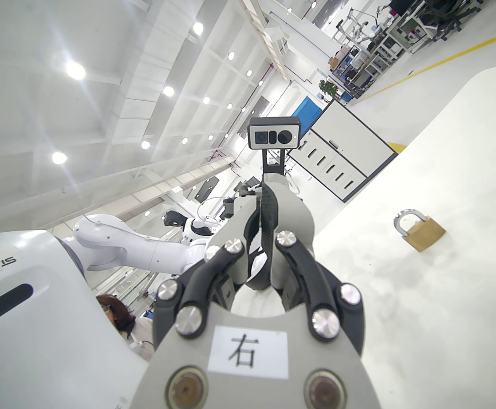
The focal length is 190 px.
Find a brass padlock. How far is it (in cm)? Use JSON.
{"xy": [420, 232], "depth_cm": 23.7}
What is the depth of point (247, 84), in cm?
553.9
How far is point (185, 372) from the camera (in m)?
0.046
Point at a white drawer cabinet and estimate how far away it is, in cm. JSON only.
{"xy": [341, 158], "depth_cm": 196.4}
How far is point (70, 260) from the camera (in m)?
0.340
